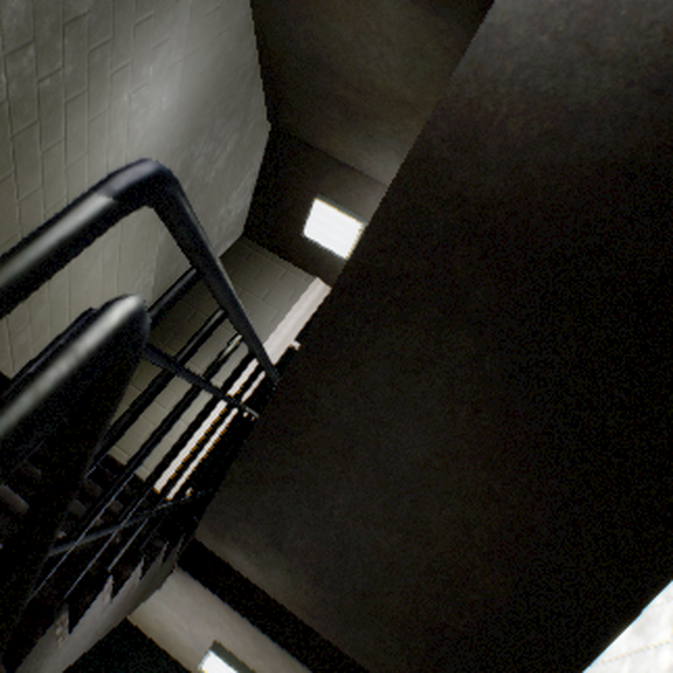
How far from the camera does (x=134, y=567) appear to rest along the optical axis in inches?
83.6

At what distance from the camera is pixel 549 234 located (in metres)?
2.42

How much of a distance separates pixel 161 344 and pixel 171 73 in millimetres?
2743

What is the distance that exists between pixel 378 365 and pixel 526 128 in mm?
1005

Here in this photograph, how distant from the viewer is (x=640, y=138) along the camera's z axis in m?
2.28

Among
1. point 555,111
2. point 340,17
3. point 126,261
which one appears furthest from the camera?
point 126,261

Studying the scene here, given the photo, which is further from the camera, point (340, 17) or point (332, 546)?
point (340, 17)

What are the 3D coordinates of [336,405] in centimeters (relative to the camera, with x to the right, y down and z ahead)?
(-2, 26, 279)

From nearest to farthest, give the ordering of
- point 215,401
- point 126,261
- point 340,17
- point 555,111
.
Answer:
point 215,401 → point 555,111 → point 340,17 → point 126,261

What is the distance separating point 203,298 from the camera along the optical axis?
20.2 ft

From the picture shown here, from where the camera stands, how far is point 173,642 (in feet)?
13.9

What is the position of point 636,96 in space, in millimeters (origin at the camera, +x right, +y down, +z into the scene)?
(917, -766, 2249)

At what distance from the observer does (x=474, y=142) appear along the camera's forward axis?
2.39 metres

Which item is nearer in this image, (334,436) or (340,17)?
(334,436)

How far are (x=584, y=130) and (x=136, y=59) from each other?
212 cm

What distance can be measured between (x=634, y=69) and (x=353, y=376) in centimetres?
141

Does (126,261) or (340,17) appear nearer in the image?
(340,17)

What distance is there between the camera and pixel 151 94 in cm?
349

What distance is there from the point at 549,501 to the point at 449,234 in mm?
1034

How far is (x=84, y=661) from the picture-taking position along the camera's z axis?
14.6 feet

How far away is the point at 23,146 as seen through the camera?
2719 millimetres

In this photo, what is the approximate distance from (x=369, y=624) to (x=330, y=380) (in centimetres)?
107

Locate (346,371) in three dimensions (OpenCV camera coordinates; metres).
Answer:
(0.02, 0.13, 2.74)
